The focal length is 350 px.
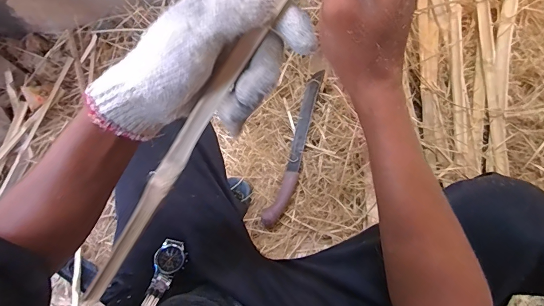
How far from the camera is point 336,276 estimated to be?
0.405 metres

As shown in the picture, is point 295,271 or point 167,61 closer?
point 167,61

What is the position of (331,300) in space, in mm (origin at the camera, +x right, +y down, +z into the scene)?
(68, 167, 393)

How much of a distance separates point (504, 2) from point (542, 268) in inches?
30.05

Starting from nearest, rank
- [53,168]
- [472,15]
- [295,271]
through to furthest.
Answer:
[53,168] < [295,271] < [472,15]

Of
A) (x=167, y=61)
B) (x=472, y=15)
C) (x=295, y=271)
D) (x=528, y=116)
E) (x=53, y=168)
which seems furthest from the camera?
(x=472, y=15)

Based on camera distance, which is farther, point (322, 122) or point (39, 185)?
point (322, 122)

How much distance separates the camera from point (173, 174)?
293mm

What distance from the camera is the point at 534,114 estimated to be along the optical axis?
0.759m

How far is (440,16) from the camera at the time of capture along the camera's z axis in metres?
0.843

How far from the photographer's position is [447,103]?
820 millimetres

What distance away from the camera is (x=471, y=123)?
79.0cm

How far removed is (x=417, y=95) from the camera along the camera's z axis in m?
0.847

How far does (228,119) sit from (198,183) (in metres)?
0.262

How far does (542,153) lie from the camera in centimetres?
74.7

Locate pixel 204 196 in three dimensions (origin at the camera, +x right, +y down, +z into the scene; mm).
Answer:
(-92, 60, 488)

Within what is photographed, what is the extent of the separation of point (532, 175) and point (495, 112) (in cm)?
15.9

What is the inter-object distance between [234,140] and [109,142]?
0.638 m

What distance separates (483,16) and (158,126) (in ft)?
2.825

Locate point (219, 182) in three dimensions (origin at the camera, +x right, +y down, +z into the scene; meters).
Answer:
(-0.077, 0.044, 0.524)

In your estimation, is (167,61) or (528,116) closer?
(167,61)

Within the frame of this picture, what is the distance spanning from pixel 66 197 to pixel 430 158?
708mm

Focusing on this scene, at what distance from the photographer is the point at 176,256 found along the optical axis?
491 millimetres
